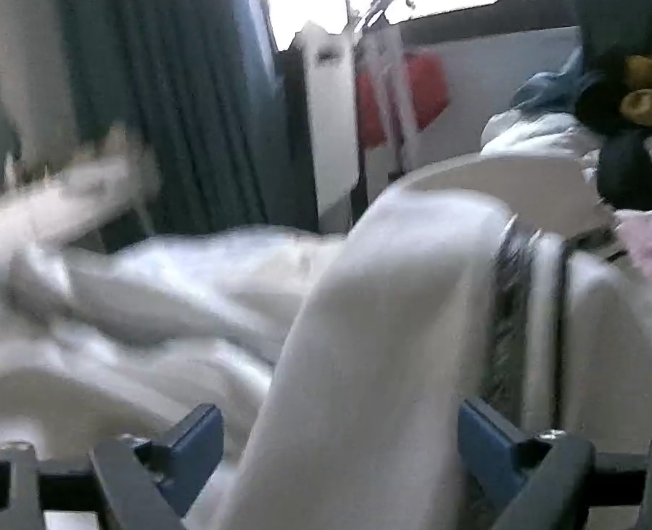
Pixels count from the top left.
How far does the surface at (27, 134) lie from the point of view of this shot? It's roughly 1.79 m from the lens.
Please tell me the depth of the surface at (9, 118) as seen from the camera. The depth is 1.69 m.
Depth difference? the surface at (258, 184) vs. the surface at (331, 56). 0.79 m farther.
